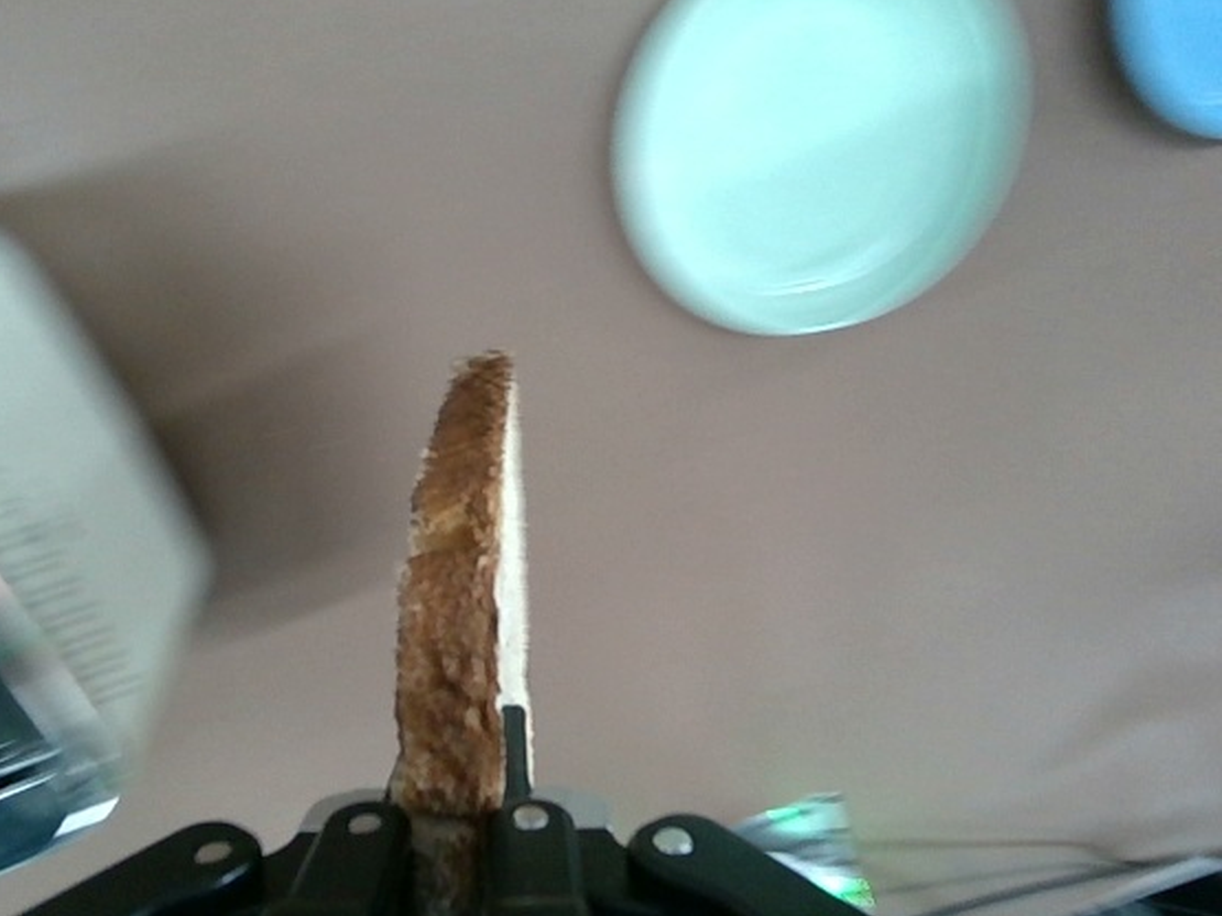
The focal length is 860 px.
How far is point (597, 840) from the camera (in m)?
0.12
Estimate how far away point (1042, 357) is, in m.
0.52
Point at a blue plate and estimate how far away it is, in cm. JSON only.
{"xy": [1174, 7], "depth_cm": 43.7}
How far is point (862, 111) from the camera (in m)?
0.44
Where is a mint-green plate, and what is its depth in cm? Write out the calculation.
Location: (820, 117)
Opposite edges: (611, 160), (1030, 90)
Size in pixels = sqrt((1030 - 611)^2 + (160 - 90)^2) = 425 px
Physical size: about 23.3 cm
Depth = focal length * physical size / size in pixels = 860 * 23.3 / 425 = 47.1 cm
